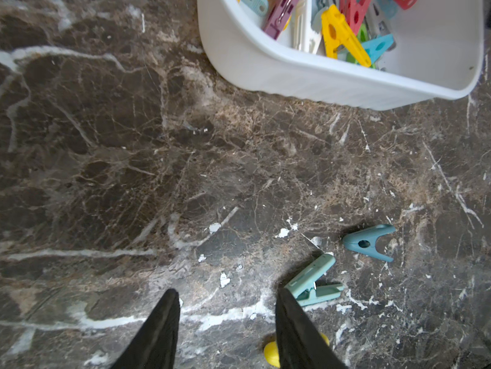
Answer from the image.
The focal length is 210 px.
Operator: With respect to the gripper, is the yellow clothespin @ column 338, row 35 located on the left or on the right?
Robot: Right, that's it.
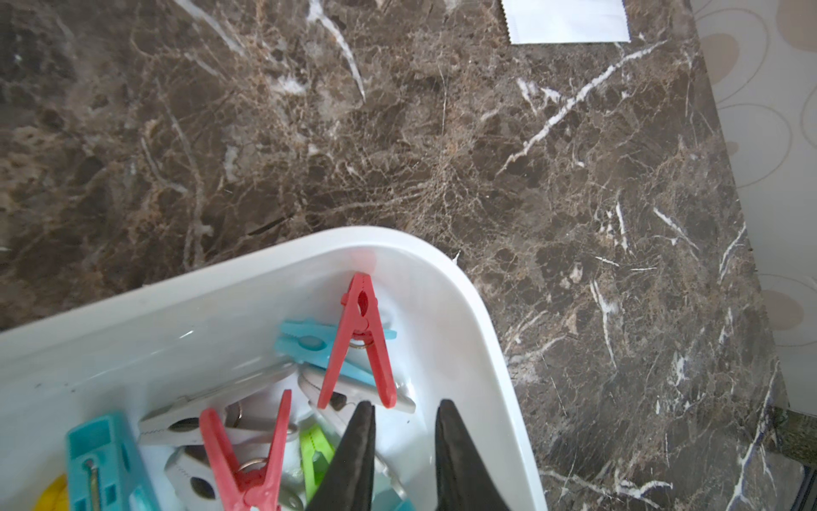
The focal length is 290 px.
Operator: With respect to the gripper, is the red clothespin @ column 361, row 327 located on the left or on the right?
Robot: Left, that's it.
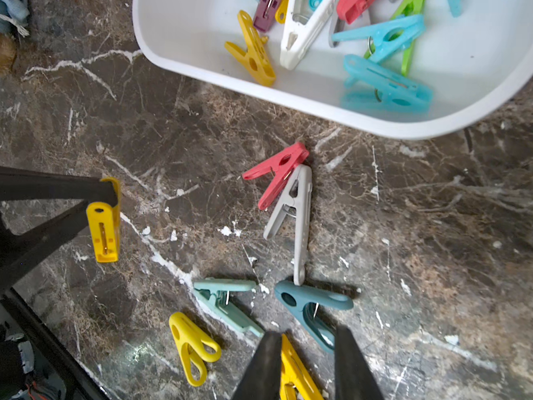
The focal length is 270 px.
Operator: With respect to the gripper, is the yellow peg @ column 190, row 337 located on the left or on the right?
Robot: Left, that's it.
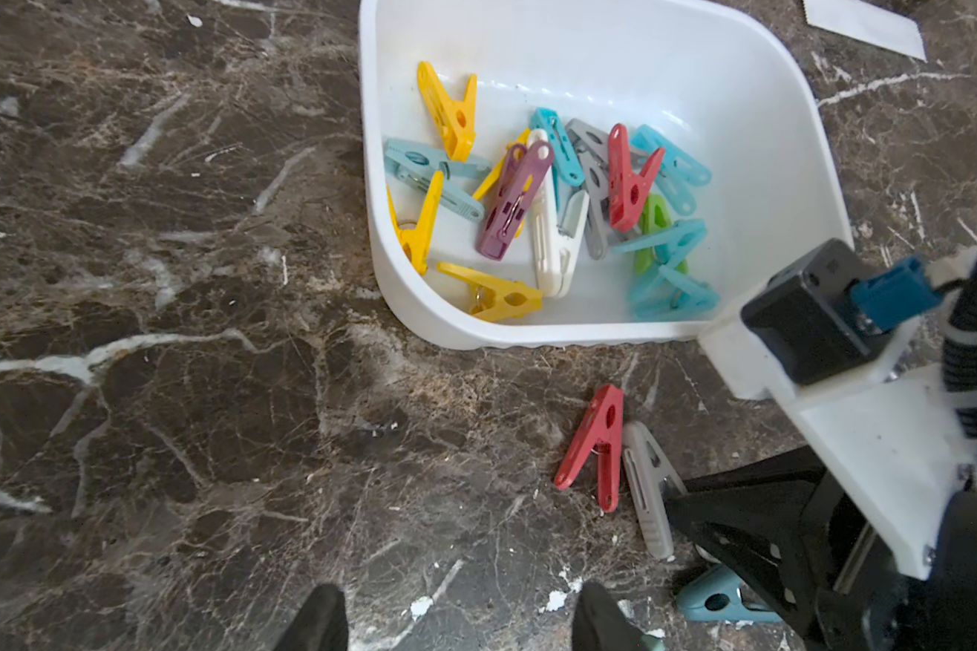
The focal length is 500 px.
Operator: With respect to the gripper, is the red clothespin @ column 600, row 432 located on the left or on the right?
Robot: Right, that's it.
